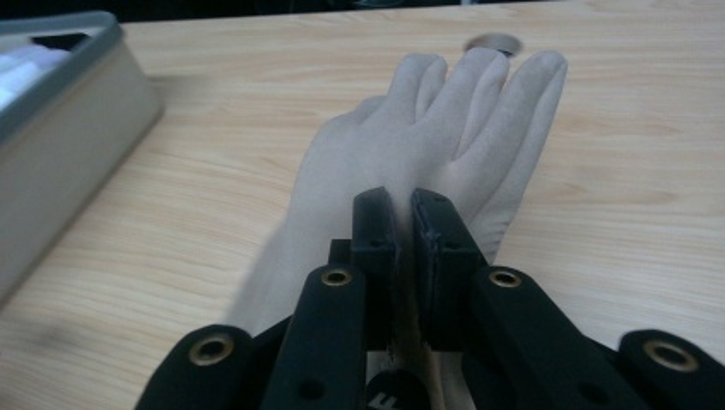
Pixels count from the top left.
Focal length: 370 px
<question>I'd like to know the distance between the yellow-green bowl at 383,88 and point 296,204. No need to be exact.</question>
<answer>can't see any yellow-green bowl</answer>
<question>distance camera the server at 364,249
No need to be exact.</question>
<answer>not in view</answer>
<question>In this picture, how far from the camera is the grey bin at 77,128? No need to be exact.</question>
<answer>28 cm</answer>
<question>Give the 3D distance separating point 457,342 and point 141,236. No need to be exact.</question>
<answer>26 cm</answer>
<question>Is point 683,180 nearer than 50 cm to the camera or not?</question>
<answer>yes</answer>
